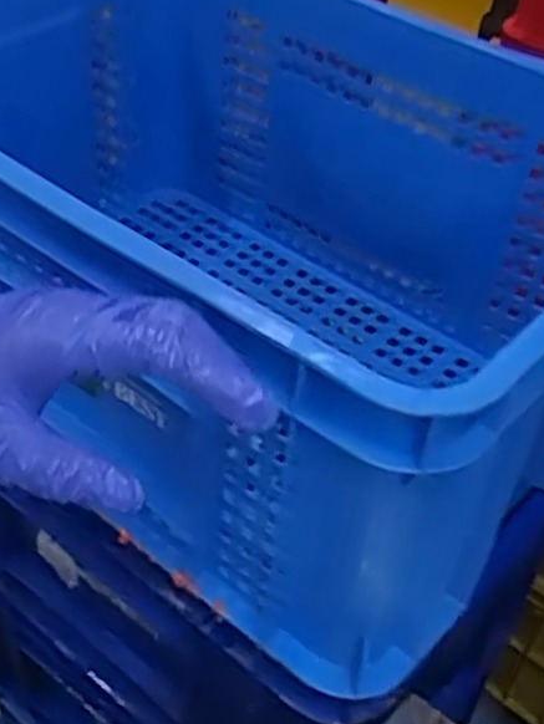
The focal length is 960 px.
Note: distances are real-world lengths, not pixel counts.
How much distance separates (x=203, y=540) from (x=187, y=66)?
44.6 cm

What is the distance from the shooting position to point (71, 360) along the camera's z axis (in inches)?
13.65

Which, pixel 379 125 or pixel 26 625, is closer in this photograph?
pixel 379 125

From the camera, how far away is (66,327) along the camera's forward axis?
352mm

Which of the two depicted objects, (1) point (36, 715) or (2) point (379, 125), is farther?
(1) point (36, 715)

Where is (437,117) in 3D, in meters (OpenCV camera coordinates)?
(0.122, -0.181, 0.724)

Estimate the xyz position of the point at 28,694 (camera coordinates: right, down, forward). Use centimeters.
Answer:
(-26.2, 35.7, 100.2)

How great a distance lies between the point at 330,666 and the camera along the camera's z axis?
58.0 centimetres

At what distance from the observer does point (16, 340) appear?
350mm

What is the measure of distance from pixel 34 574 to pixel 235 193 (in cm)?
39.5

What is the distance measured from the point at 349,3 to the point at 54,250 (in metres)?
0.33

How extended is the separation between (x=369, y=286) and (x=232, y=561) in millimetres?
324

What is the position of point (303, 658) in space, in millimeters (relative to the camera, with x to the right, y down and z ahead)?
(19, 183, 583)

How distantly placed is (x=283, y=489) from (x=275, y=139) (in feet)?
1.37

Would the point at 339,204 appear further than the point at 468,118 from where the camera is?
Yes

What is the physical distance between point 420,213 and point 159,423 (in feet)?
1.05

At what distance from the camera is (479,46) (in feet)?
2.19

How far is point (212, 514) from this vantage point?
1.915ft

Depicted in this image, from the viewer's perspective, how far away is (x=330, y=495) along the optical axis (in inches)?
19.89

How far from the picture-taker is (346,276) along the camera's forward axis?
85.4 centimetres

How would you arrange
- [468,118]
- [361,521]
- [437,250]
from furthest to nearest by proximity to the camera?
[437,250] → [468,118] → [361,521]

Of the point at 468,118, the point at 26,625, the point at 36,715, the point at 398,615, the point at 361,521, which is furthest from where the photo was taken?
the point at 36,715

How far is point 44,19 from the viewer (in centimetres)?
81.6
